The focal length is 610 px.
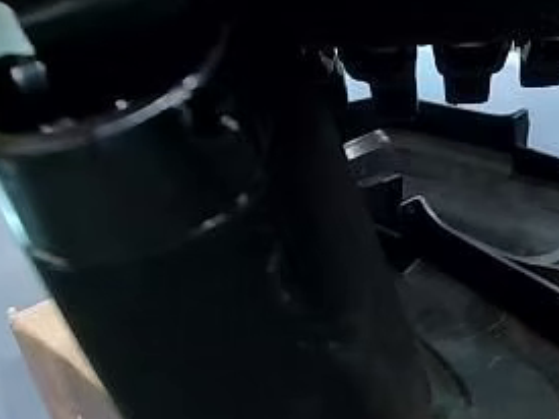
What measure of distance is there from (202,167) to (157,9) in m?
0.013

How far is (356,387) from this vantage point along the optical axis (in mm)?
63

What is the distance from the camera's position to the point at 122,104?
0.190 feet

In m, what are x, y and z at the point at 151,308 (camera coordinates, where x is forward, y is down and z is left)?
(0.058, 0.009, 0.011)

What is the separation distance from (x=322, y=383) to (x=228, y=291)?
1.4 centimetres

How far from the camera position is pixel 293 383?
0.061 meters

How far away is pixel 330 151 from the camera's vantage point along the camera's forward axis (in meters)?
0.062

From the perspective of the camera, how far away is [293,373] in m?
0.061

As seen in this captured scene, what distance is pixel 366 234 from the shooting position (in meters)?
0.064

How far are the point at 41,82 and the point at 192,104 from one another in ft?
0.050

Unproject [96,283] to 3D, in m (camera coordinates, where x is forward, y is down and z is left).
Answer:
(0.058, 0.007, 0.016)

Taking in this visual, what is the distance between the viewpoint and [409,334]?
2.74 inches

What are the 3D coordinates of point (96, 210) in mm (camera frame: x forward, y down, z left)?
(55, 0, 15)

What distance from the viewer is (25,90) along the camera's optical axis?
0.195 feet

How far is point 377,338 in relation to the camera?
6.4 centimetres

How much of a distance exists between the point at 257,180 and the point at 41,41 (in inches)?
0.82
